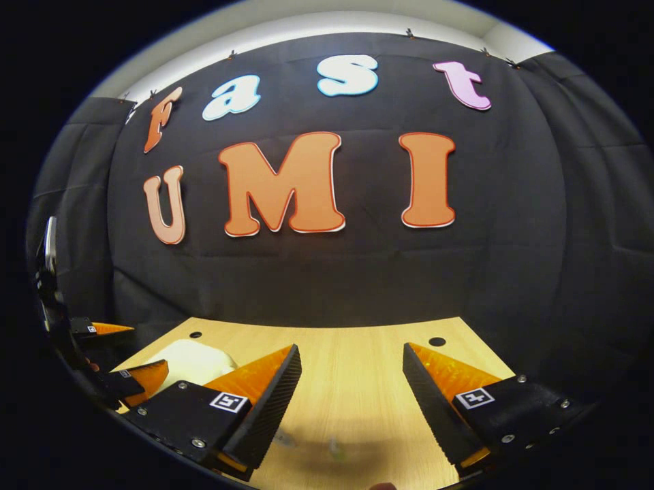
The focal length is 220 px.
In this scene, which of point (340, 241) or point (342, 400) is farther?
point (340, 241)

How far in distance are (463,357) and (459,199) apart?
491 mm

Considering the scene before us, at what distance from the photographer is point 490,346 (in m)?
0.607

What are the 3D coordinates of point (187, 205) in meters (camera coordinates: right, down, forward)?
(-0.457, -0.149, 0.599)

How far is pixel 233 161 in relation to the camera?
54.1 centimetres

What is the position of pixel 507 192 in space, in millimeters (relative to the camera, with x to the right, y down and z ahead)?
(547, -192, 481)

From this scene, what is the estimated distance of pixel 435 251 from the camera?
56.9 centimetres

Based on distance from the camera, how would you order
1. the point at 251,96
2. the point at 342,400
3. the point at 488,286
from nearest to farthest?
the point at 342,400
the point at 251,96
the point at 488,286

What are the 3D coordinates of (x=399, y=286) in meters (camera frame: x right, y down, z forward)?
(0.214, 0.138, 0.613)

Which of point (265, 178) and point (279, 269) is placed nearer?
point (265, 178)

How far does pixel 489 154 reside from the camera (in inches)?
18.03

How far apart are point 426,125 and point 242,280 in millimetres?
754

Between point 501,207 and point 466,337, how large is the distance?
463 millimetres

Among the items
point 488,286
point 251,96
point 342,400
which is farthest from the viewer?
point 488,286

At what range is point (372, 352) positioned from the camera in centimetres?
52.2

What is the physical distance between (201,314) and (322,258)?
0.583 metres

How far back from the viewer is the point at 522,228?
1.654 feet

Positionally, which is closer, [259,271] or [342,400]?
[342,400]

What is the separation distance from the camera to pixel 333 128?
49.7 cm

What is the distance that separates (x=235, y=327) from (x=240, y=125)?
2.514 feet

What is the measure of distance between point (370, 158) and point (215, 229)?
50.4 centimetres

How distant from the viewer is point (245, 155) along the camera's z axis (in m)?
0.534

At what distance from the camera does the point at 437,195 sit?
20.51 inches
